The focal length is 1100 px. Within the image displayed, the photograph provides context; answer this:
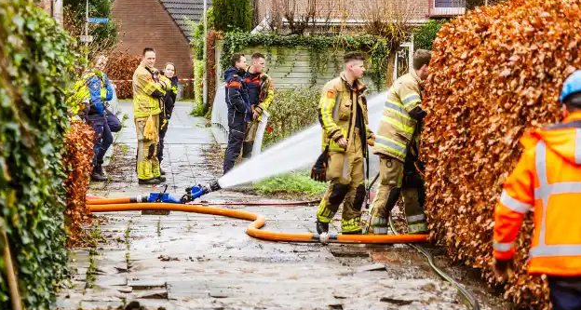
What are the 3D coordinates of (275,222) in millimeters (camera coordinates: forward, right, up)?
(13575, -190, -821)

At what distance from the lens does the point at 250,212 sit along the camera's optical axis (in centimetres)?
1376

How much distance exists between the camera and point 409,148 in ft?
38.4

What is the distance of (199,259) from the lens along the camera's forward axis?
35.3ft

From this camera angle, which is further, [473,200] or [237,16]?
[237,16]

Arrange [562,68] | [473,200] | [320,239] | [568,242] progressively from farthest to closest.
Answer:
[320,239] → [473,200] → [562,68] → [568,242]

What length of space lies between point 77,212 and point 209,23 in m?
23.8

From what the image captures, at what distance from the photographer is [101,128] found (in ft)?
56.0

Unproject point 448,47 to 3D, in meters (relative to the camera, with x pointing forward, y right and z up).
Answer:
(10.55, 1.50, 1.02)

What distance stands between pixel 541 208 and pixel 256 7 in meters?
33.8

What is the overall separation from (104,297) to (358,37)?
16.8 meters

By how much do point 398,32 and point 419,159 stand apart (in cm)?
1376

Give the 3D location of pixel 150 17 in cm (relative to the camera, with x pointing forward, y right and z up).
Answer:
(4934, -630, 620)

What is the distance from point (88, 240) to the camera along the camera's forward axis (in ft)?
37.7

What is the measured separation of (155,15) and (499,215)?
4447 cm

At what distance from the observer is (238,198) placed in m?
15.9

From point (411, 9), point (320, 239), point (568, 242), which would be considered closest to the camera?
point (568, 242)

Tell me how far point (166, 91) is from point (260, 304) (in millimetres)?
9288

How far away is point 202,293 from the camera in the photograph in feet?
29.5

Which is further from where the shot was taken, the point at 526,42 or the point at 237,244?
the point at 237,244

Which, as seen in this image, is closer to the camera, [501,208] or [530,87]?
[501,208]

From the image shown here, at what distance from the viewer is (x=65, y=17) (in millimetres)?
24426

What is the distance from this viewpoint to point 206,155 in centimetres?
2187
